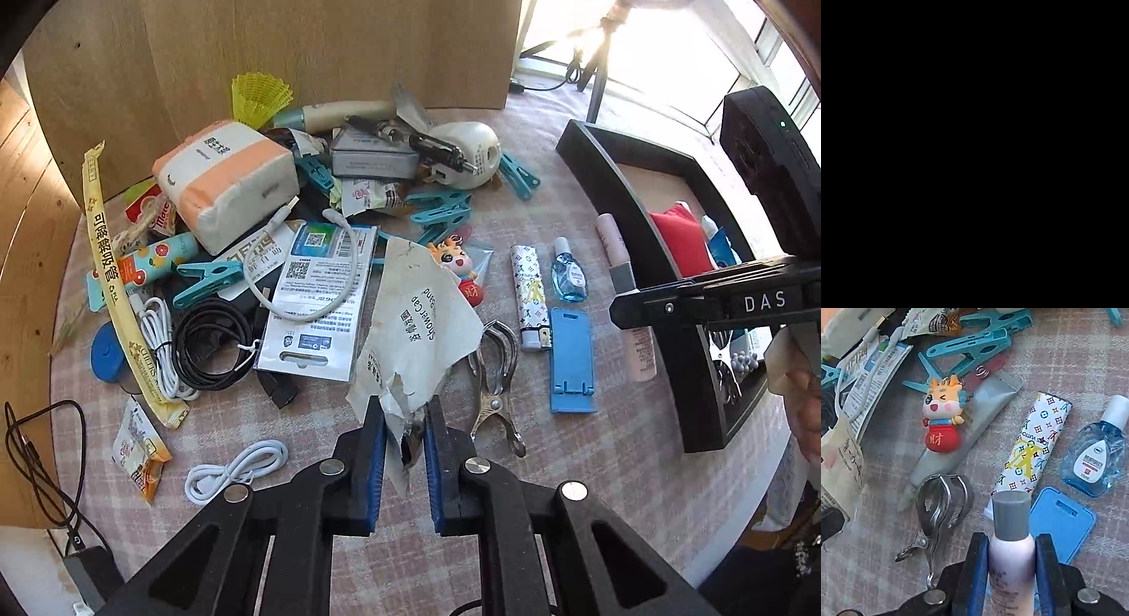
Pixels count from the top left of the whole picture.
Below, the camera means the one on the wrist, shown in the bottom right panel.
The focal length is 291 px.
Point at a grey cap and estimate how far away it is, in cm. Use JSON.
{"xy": [1012, 518], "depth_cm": 10.4}
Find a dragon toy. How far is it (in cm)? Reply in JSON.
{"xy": [941, 416], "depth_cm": 16.4}
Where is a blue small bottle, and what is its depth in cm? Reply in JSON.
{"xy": [1097, 453], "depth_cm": 13.4}
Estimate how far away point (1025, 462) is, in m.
0.155
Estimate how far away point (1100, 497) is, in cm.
14.7
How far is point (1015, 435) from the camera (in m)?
0.171
